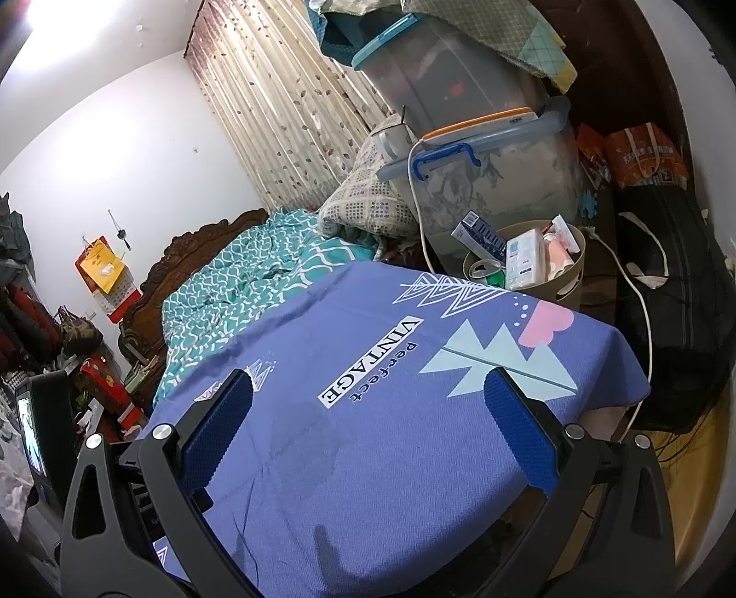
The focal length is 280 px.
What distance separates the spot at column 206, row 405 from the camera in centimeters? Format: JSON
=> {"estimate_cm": 7.9}
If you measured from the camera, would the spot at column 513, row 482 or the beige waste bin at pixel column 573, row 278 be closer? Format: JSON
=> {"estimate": "spot at column 513, row 482"}
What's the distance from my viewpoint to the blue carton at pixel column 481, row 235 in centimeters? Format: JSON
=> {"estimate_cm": 44.9}
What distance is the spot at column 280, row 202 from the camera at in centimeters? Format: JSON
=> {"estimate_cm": 241.1}
